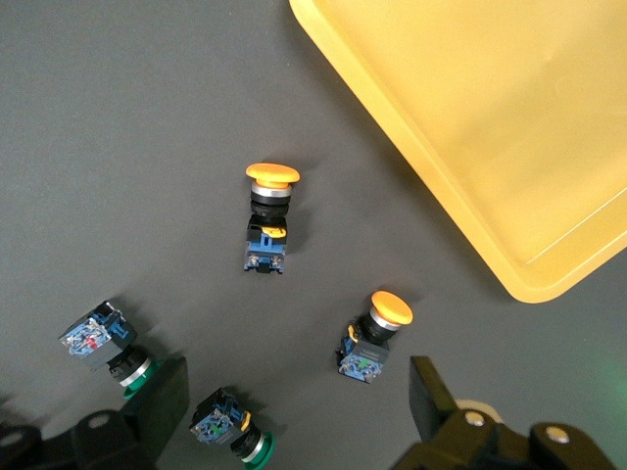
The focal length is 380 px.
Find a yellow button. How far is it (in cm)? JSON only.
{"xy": [393, 308], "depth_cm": 31.7}
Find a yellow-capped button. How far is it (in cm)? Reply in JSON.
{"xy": [270, 175], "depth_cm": 26.0}
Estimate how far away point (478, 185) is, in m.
0.312
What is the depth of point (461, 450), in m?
0.090
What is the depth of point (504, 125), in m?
0.297
